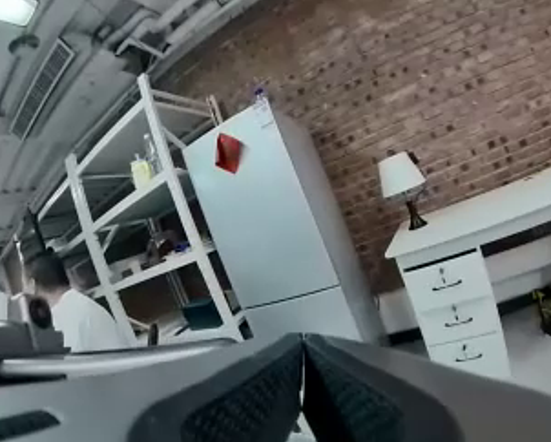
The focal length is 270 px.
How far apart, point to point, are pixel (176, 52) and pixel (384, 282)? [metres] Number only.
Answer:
2.39
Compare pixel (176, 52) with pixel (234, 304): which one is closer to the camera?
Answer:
pixel (234, 304)
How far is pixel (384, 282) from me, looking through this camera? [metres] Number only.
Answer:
1.63
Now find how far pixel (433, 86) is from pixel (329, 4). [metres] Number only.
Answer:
0.88
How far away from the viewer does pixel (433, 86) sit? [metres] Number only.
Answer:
1.33
